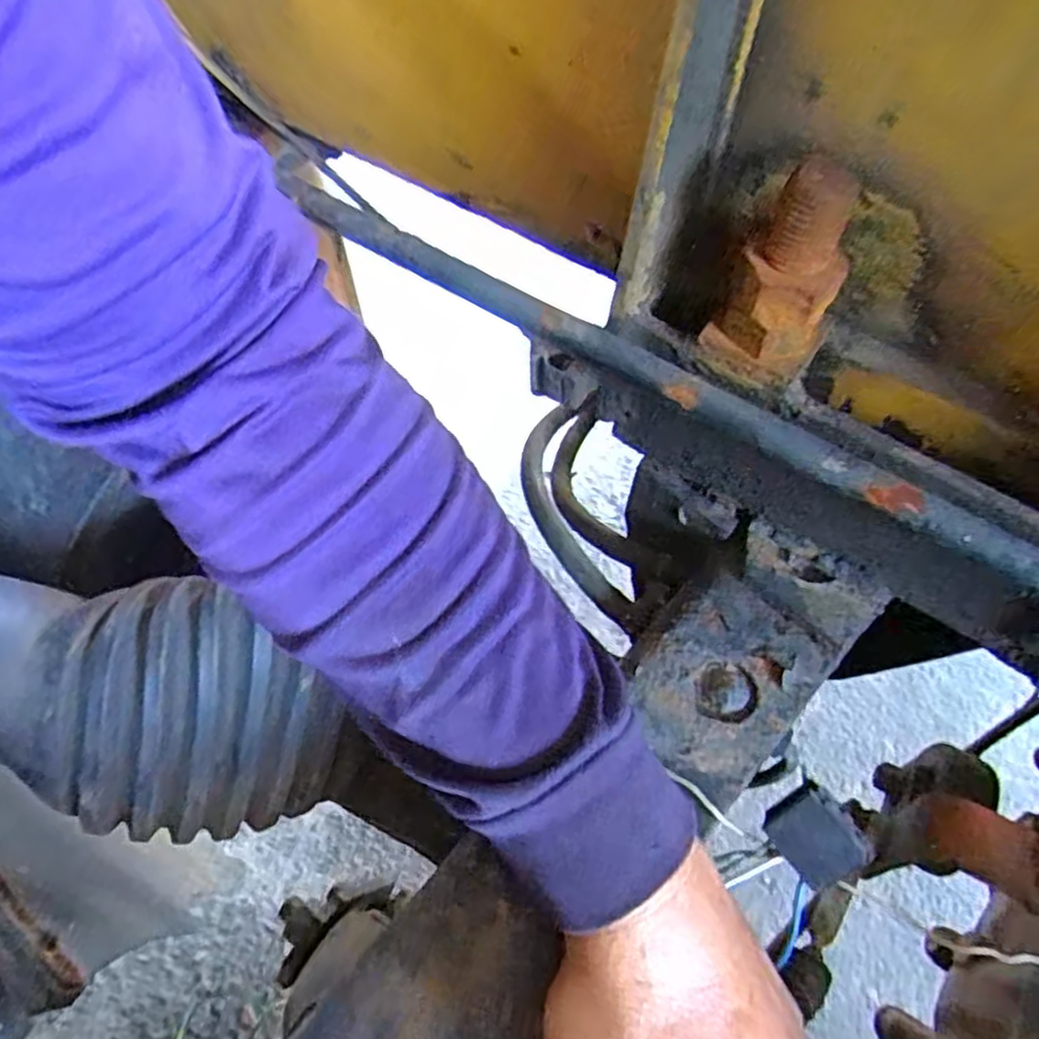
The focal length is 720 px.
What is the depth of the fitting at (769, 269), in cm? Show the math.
Endpoints: (831, 160), (743, 380)
Real size ~ 8.3 cm
Size in the image = sqrt((831 - 743)**2 + (380 - 160)**2) = 237 px
Distance = focal length * real size / size in the image = 720 * 8.3 / 237 = 25.2 cm
